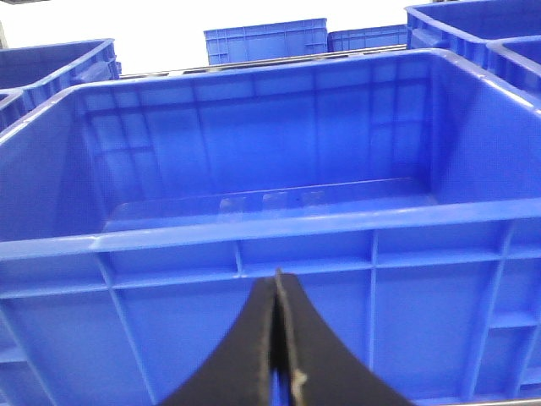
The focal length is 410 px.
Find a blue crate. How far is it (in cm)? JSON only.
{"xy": [293, 38], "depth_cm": 135.3}
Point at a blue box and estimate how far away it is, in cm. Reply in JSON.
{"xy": [461, 17], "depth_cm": 72.8}
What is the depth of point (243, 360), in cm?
7.4
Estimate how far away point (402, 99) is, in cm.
47.5
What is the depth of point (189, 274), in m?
0.212
